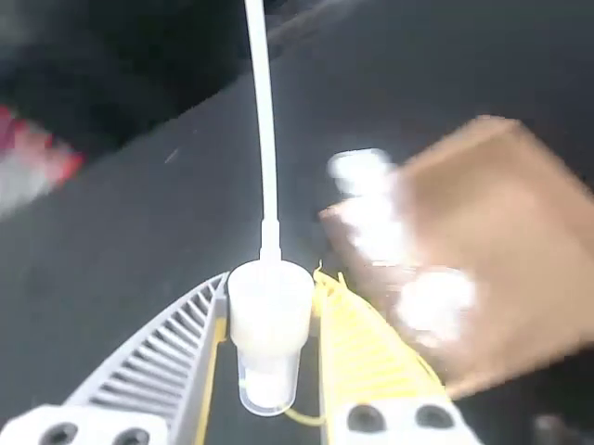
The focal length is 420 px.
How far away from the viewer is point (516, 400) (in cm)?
28.9

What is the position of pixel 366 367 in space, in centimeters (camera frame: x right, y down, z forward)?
(1.7, 3.2, 9.0)

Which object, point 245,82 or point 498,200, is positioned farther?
point 245,82

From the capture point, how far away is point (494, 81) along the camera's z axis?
41.3 cm

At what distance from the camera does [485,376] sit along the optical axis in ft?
0.949

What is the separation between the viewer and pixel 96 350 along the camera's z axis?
447 millimetres

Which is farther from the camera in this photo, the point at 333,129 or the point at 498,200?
the point at 333,129

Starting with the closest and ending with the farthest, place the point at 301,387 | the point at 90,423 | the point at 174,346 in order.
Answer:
the point at 90,423
the point at 174,346
the point at 301,387

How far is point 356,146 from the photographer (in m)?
0.440

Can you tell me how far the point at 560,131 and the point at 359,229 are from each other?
0.190m

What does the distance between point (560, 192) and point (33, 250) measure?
0.605 meters

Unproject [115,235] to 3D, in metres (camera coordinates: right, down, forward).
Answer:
(-0.211, 0.022, 0.519)

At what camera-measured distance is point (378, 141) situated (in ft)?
1.420

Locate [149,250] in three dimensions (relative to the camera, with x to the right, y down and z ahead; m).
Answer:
(-0.157, 0.039, 0.484)

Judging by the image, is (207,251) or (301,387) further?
(207,251)

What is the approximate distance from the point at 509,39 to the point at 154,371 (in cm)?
47.5

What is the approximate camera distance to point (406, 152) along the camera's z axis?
16.29 inches

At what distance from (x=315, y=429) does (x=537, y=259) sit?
21.6cm

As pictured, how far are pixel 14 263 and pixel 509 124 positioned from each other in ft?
2.025

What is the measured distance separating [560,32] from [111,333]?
54.7cm

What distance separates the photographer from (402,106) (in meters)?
0.442

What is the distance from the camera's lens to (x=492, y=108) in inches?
15.73

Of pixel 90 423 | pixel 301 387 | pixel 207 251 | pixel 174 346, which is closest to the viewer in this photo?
pixel 90 423
